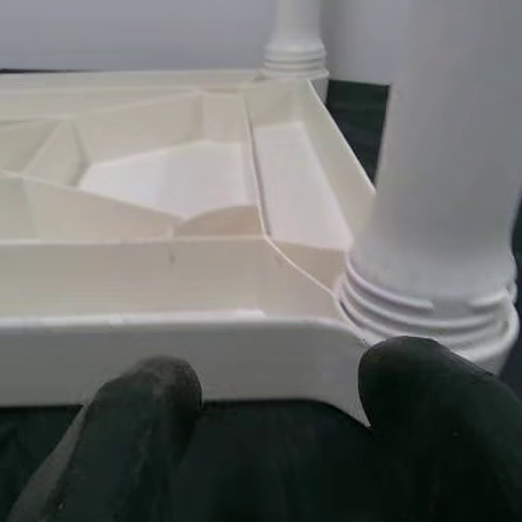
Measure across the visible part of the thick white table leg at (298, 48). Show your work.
Real size: about 5.2 cm
Edge pixels: (266, 48), (324, 48)
Apparent size = 324 - 266 = 58 px
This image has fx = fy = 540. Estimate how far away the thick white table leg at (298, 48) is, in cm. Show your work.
Depth = focal length * real size / apparent size = 540 * 5.2 / 58 = 48.4 cm
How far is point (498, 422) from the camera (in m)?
0.066
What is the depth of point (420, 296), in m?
0.143
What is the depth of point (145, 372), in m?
0.082
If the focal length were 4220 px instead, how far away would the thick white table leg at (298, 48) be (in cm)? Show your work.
Depth = focal length * real size / apparent size = 4220 * 5.2 / 58 = 378.3 cm
